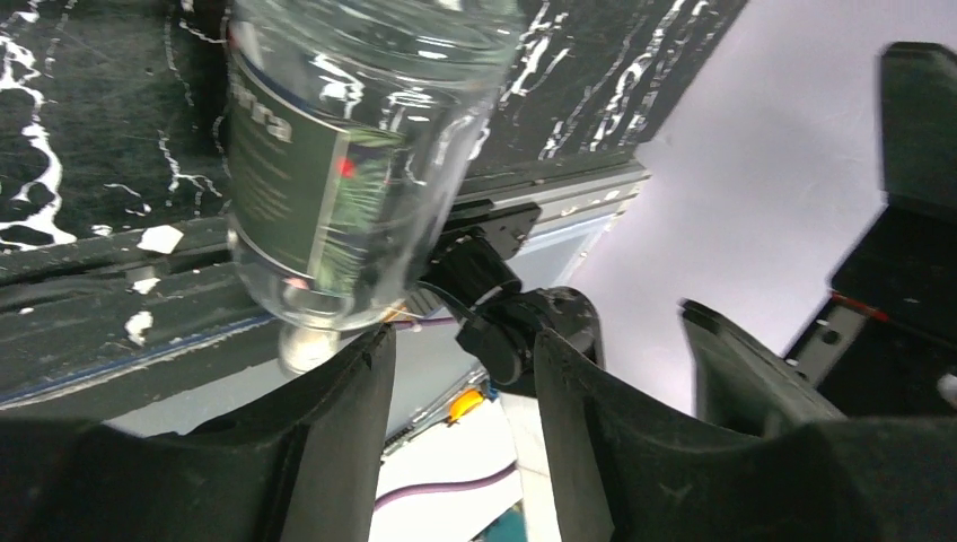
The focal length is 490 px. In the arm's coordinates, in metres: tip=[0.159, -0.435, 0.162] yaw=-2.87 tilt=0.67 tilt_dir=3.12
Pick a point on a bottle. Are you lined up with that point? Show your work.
Bottle: at (333, 225)
Spot straight below the gripper: (257, 81)
Gap right in the picture: about -0.010 m (measured parallel to the ground, though from here the point appears right of the landing spot)
Gap up in the picture: about -0.012 m
Picture right, in the arm's axes = (cos(yaw), sin(yaw)) = (cos(-2.87), sin(-2.87)) = (-0.963, -0.268)
Picture up, in the arm's axes = (-sin(yaw), cos(yaw)) = (0.268, -0.963)
Move = gap right * picture right + gap up * picture up = -0.010 * (-0.963, -0.268) + (-0.012) * (0.268, -0.963) = (0.006, 0.014) m
Target = tip + move = (0.159, -0.435) + (0.006, 0.014) = (0.165, -0.421) m
Length of the move = sqrt(0.006^2 + 0.014^2) = 0.015 m
Lined up (within 0.02 m)? 0.015 < 0.02, so yes
